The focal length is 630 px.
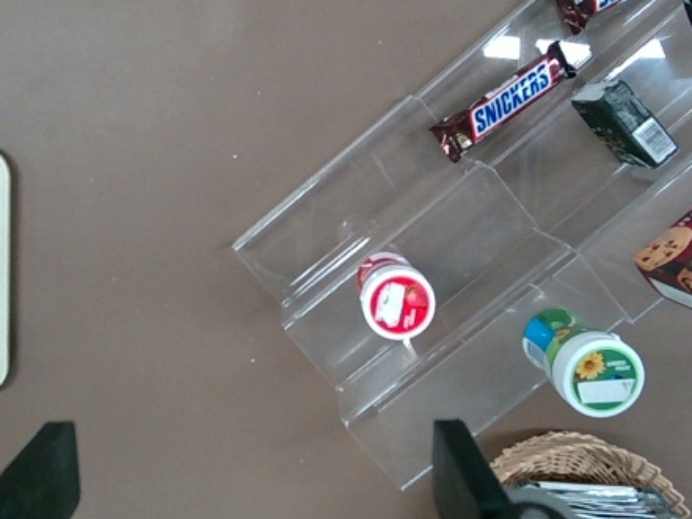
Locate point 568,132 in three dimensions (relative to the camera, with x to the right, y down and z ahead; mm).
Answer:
(207, -120, 594)

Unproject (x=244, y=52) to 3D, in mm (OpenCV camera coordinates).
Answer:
(-97, -197, 574)

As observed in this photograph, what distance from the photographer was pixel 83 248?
1.984 feet

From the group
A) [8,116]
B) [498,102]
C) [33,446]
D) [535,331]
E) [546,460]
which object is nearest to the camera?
[33,446]

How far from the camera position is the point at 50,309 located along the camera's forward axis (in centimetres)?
61.6

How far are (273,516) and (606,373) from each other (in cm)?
41.1

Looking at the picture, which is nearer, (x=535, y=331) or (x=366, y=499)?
(x=535, y=331)

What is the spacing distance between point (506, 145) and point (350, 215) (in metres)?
0.160

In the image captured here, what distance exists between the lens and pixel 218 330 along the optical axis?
0.626 meters

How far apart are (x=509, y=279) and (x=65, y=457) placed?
1.724 ft

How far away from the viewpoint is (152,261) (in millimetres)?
610

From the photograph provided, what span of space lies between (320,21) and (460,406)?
37.0cm

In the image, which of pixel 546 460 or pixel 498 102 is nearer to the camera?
pixel 498 102

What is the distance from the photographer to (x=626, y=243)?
588 mm

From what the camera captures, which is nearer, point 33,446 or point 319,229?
point 33,446

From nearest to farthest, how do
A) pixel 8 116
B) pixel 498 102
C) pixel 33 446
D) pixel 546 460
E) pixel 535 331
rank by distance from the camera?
pixel 33 446 < pixel 535 331 < pixel 498 102 < pixel 8 116 < pixel 546 460

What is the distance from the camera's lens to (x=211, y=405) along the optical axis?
64.1 centimetres

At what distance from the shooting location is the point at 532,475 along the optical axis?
0.623 meters

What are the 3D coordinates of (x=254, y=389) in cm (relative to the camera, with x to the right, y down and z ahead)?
(-9.3, 13.2, 63.8)

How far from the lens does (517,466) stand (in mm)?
624

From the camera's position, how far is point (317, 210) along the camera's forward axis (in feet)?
1.980

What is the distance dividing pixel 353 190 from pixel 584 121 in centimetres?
21.5

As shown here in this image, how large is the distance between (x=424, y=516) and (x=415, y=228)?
30.4 centimetres
